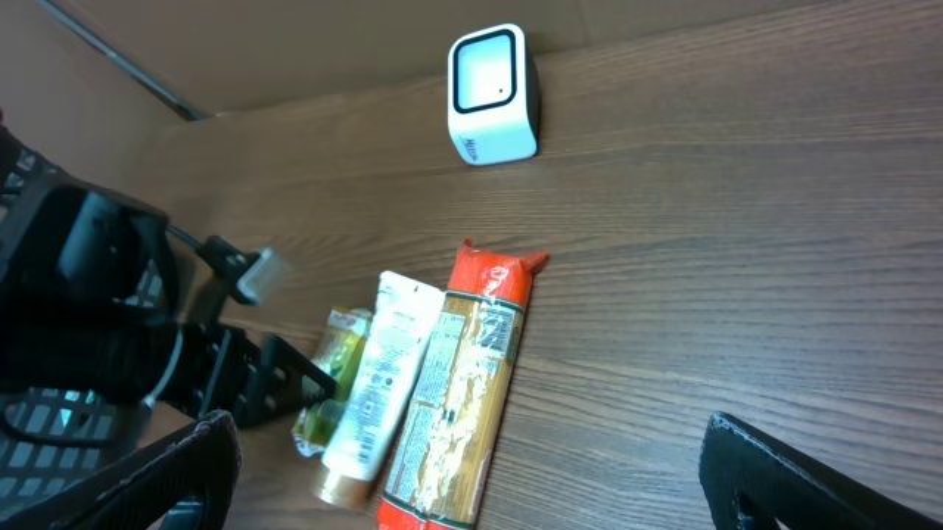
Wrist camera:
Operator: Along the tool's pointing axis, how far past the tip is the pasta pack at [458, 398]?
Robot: About 9.6 in, forward only.
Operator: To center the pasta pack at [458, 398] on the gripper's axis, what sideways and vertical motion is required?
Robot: Move 0.3 in left and 7.8 in down.
